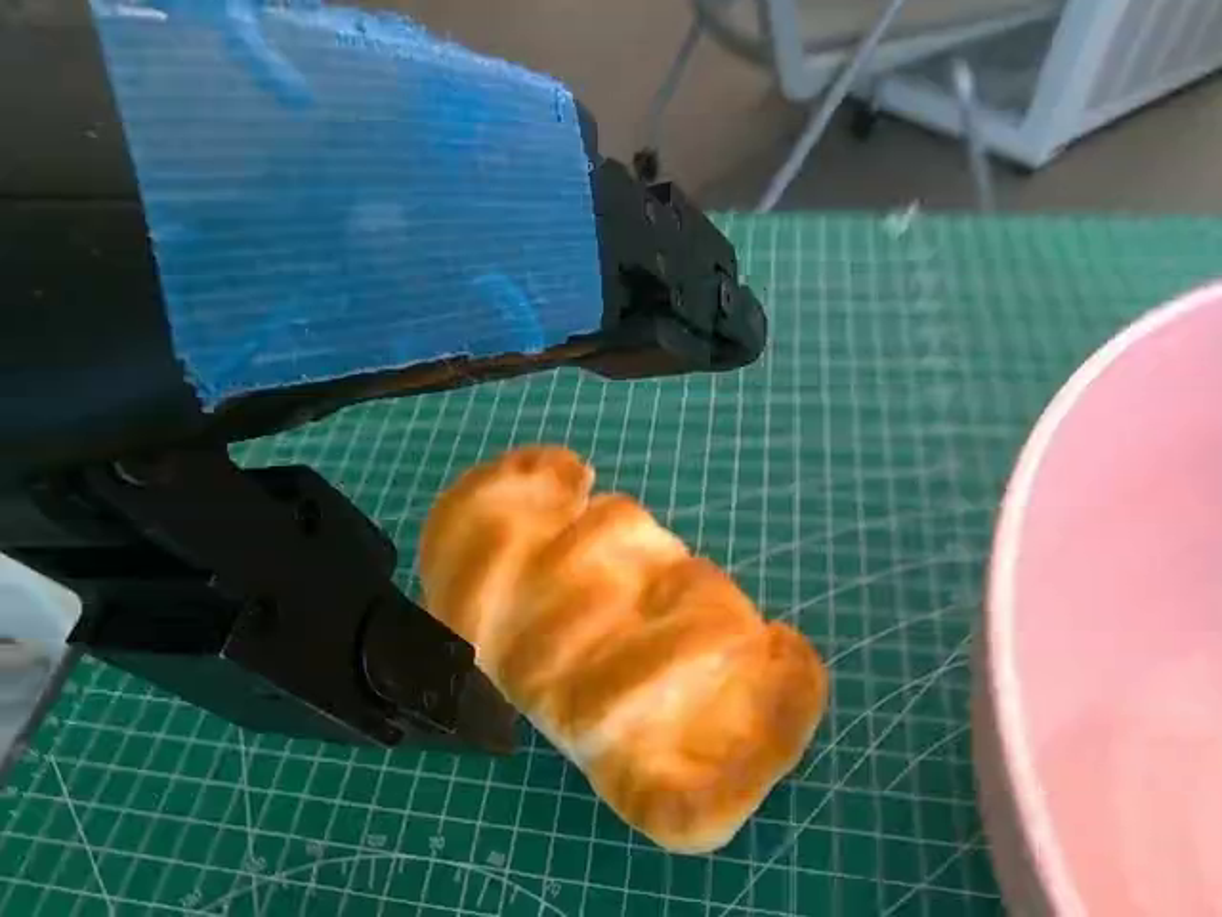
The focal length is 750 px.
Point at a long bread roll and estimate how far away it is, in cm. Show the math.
Position in the image: (621, 660)
Edges: (438, 498), (778, 782)
Size in pixels = sqrt((778 - 438)^2 + (782 - 498)^2) = 443 px
Real size: about 10.7 cm
Distance from the camera = focal length * real size / size in pixels = 750 * 10.7 / 443 = 18.1 cm
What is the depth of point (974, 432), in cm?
24.6
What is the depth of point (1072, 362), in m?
0.260
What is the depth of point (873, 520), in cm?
23.0
